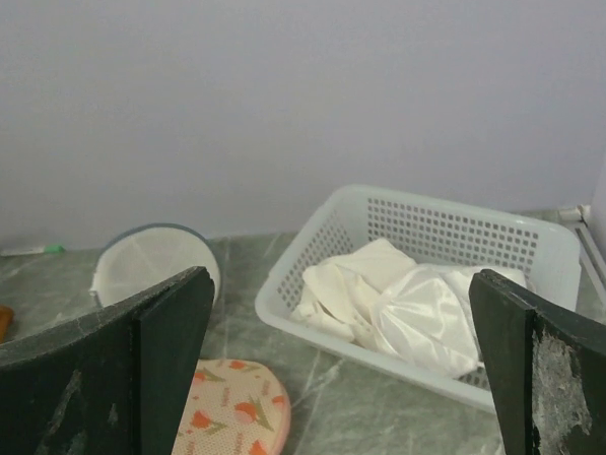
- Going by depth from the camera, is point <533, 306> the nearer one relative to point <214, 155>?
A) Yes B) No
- A
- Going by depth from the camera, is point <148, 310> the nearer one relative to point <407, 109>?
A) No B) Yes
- B
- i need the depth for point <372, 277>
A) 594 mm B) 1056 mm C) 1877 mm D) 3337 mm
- A
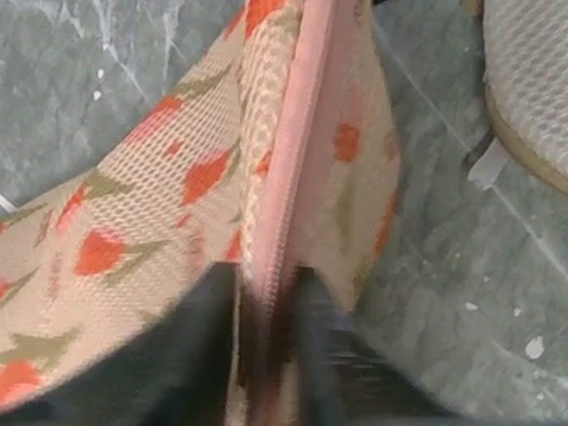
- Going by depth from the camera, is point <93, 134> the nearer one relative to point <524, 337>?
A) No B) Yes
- A
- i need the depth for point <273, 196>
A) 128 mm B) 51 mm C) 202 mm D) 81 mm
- A
